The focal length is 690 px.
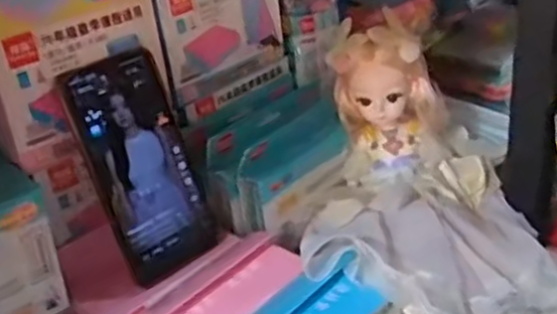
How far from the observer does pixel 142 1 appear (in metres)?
0.51

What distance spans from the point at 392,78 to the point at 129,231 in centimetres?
23.6

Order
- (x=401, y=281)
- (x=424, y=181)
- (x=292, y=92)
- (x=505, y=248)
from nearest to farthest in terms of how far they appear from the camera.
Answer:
1. (x=401, y=281)
2. (x=505, y=248)
3. (x=424, y=181)
4. (x=292, y=92)

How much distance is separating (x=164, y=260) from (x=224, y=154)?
0.10 metres

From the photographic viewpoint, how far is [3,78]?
0.45m

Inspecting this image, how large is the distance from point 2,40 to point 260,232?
0.776 ft

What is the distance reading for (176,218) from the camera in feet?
1.73

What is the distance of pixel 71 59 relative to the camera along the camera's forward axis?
0.48 meters

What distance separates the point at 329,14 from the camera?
64.0cm

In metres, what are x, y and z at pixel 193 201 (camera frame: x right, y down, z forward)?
(-0.065, 0.034, 0.536)

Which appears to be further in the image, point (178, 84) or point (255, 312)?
point (178, 84)

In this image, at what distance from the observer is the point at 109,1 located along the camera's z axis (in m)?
0.49

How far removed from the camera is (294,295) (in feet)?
1.56

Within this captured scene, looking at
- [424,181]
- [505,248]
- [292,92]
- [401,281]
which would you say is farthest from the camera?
[292,92]

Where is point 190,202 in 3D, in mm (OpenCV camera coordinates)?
(-67, 34, 534)

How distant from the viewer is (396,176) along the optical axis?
57.2 centimetres

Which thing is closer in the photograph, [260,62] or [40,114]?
[40,114]

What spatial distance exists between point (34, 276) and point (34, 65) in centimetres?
14.2

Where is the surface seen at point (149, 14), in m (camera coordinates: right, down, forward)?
(-0.096, -0.107, 0.517)

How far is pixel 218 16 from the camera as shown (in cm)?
56.5

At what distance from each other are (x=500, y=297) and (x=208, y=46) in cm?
29.8

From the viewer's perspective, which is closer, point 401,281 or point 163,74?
point 401,281

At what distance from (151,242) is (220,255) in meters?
0.06
